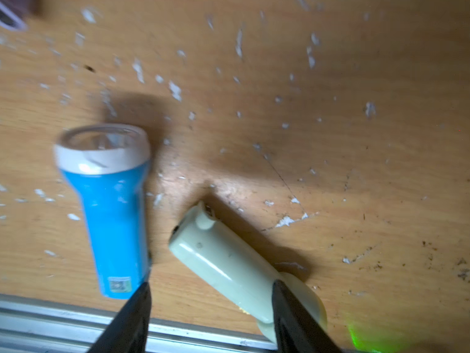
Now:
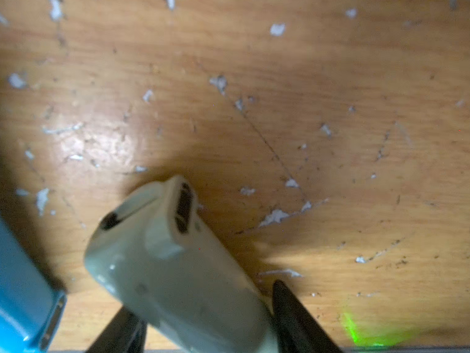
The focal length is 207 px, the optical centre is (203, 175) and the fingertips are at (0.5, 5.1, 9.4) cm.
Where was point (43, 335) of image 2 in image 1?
[145, 280]
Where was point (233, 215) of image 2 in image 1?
[261, 217]
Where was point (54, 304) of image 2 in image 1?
[148, 266]
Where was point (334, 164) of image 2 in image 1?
[319, 191]
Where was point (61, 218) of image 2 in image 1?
[164, 210]
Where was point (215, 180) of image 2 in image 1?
[251, 195]
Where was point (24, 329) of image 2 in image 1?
[140, 271]
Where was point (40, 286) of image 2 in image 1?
[146, 250]
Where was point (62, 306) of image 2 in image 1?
[150, 270]
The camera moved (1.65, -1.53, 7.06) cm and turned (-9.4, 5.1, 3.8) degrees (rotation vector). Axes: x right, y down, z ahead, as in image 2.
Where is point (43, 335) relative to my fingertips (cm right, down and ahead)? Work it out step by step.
Match in image 1: (145, 280)
Lens distortion: small
Corrected for the turn = (145, 280) rotated by (9.4, -5.1, -3.8) degrees = (135, 246)
Shift in x = 135 - 43 = 92 px
Pixels from centre = 135 - 203 = -68 px
Depth = (focal length × move right - pixels from centre × move ahead) / shift = (207 × 1.65 - (-68) × 7.06) / 92 = (341.55 - (-480.08)) / 92 = 821.63 / 92 = 8.9 cm
Right of the camera ≈ -6.9 cm
Down from the camera ≈ 6.4 cm
Offset = (right, down, depth) - fingertips = (-6.9, 6.4, 8.9) - (0.5, 5.1, 9.4) = (-7.4, 1.3, -0.5) cm
If I closed now, would that point be between the fingertips? no
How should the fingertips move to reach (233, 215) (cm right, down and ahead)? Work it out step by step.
Match in image 1: (261, 217)
Lens distortion: small
Corrected for the turn = (261, 217) rotated by (9.4, -5.1, -3.8) degrees = (242, 179)
Shift in y = 179 - 215 = -36 px
Pixels from centre = 179 - 175 = 4 px
Depth = (focal length × move down - pixels from centre × move ahead) / shift = (207 × (-1.53) - 4 × 7.06) / (-36) = (-316.71 - 28.24) / (-36) = -344.95 / (-36) = 9.6 cm
Right of the camera ≈ 1.4 cm
Down from the camera ≈ 1.7 cm
Offset = (right, down, depth) - fingertips = (1.4, 1.7, 9.6) - (0.5, 5.1, 9.4) = (0.9, -3.4, 0.2) cm
If I closed now, would that point be between the fingertips? no
